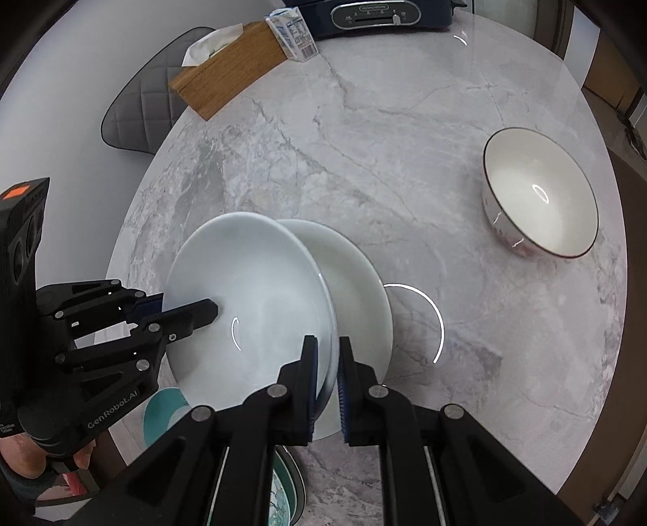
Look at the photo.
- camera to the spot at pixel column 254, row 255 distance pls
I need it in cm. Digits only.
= 15.3
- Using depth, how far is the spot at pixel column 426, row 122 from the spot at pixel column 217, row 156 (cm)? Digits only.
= 28.1
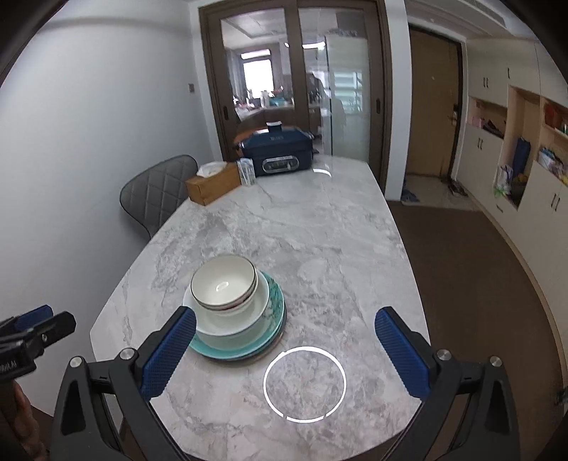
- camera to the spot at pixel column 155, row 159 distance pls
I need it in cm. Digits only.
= 117.3
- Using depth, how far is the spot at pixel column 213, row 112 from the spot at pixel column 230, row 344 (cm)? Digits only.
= 206.0
